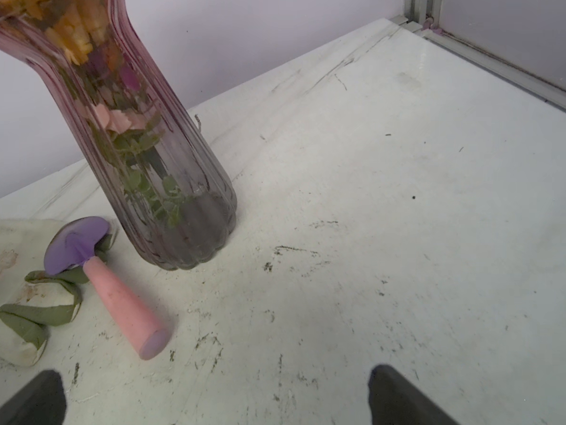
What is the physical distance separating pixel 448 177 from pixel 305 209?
109 mm

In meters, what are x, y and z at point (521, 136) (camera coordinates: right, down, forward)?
(0.178, -0.056, 0.295)

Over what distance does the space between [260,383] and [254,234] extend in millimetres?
111

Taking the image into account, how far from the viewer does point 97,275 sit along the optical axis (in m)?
0.246

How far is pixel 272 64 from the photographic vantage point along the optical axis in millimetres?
457

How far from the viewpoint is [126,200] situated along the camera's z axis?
21.6 centimetres

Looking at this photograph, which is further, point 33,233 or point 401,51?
point 401,51

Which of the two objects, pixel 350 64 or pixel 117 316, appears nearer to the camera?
pixel 117 316

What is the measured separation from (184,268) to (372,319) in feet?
0.472

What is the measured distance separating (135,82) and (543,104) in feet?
1.058

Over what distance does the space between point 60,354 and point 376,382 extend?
0.264 metres

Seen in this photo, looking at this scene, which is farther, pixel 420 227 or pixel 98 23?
pixel 420 227

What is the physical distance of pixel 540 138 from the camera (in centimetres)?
29.1

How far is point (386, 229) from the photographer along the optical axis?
264 mm

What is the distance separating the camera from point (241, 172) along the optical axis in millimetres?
333

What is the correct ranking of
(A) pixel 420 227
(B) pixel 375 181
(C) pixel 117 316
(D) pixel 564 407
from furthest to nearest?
(B) pixel 375 181 → (A) pixel 420 227 → (C) pixel 117 316 → (D) pixel 564 407

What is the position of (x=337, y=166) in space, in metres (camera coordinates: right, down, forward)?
(0.046, -0.040, 0.311)

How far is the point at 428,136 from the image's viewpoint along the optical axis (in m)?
0.313

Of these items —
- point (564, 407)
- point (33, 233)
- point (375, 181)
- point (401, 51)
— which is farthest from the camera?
point (401, 51)

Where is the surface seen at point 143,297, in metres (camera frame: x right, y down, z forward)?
(-0.121, 0.069, 0.263)

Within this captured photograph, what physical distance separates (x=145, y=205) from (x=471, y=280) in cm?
21.8

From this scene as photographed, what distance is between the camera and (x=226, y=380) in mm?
215

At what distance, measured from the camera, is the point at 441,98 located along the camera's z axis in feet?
1.109
